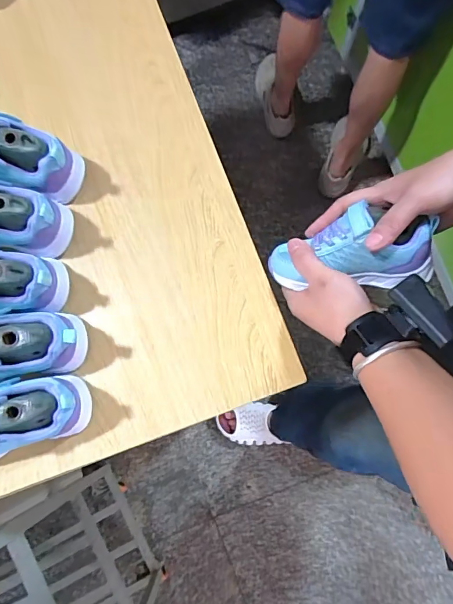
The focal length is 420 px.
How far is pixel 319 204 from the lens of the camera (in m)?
1.293

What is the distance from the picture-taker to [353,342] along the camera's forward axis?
0.382 meters

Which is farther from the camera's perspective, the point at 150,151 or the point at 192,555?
the point at 192,555

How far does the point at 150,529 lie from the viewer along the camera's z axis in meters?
1.082

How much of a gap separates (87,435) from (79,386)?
0.166 ft

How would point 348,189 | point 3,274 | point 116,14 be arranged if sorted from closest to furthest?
point 3,274, point 116,14, point 348,189

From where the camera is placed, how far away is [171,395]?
0.433 metres

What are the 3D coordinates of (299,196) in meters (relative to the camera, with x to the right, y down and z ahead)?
(0.219, -0.310, 1.304)

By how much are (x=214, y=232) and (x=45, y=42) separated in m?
0.304

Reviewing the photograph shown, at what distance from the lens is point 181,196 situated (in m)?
0.483

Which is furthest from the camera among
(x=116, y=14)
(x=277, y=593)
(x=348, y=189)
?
(x=348, y=189)

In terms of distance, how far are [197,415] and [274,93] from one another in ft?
3.758

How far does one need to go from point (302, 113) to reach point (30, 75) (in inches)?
40.99

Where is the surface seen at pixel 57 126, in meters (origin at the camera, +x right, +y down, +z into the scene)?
(-0.195, -0.200, 0.503)

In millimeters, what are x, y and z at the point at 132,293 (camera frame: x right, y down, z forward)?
(-101, -8, 457)

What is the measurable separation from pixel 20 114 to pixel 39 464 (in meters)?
0.391

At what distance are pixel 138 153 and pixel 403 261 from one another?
31.2 cm

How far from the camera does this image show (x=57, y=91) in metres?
0.516

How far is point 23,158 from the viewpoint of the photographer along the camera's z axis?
419 mm

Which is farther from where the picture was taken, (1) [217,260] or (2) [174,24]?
(2) [174,24]

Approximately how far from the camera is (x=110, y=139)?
1.658ft

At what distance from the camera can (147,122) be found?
50.6cm
